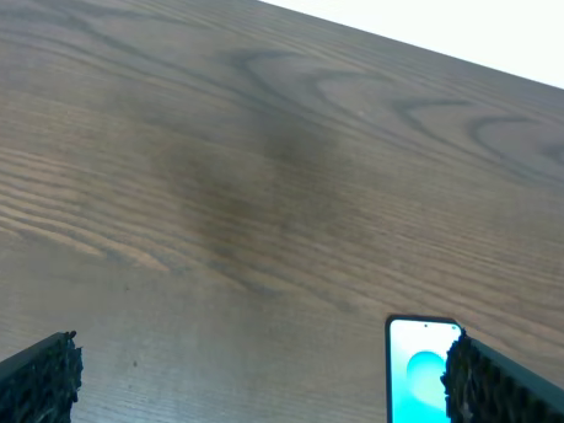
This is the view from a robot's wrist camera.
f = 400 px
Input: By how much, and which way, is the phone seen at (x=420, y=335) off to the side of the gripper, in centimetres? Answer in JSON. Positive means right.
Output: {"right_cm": 14.6}
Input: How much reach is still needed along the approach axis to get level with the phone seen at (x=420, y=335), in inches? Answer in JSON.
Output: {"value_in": 8.6}
